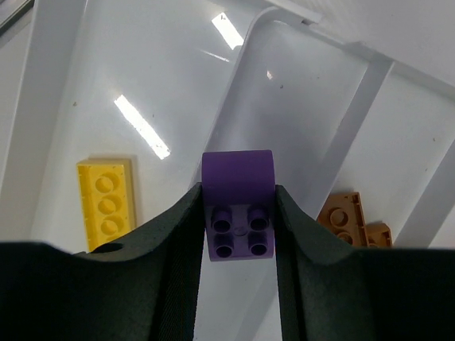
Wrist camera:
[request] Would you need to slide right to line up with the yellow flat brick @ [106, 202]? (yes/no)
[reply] no
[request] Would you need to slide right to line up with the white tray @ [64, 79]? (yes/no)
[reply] no
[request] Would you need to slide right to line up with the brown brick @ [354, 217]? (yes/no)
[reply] yes
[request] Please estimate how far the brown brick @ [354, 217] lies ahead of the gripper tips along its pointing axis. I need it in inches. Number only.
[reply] 0.8
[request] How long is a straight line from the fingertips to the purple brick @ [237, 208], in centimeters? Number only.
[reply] 1.6
